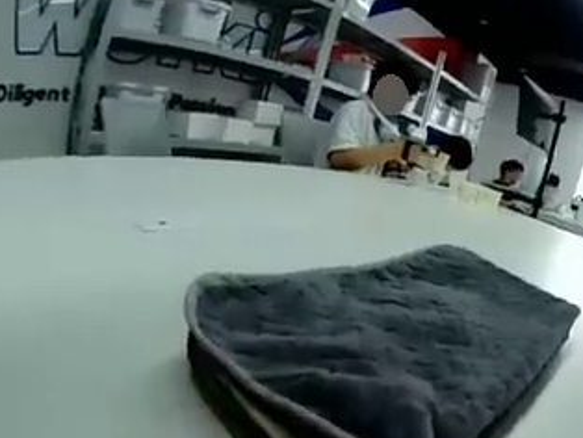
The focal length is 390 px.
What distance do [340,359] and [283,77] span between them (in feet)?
9.22

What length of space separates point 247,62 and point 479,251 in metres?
2.05

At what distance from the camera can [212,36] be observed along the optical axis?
78.44 inches

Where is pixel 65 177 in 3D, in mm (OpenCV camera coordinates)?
(-465, -101, 698)

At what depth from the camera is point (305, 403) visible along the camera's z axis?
0.525ft

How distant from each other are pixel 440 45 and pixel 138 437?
4982 millimetres

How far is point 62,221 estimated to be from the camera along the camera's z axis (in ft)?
1.48

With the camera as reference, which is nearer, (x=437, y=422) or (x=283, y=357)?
(x=437, y=422)

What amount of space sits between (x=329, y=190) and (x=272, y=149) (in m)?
1.35

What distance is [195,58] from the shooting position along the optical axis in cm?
236.2

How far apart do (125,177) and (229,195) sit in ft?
0.79

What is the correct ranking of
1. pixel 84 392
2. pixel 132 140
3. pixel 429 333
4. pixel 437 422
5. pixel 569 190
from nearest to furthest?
pixel 437 422 < pixel 84 392 < pixel 429 333 < pixel 132 140 < pixel 569 190

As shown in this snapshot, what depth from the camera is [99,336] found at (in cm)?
23.9

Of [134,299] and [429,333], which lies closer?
[429,333]

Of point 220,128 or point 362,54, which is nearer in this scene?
point 220,128

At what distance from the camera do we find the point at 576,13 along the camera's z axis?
2.94m

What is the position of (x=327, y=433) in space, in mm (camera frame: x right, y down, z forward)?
(11, 83, 137)

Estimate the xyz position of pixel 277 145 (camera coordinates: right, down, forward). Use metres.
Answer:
(-0.106, -0.490, 2.604)

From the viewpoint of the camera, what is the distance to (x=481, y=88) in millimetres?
4514

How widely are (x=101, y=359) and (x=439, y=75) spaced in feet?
13.36

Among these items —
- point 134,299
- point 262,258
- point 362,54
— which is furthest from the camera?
point 362,54

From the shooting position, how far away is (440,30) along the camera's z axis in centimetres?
427.8

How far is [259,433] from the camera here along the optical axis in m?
0.18
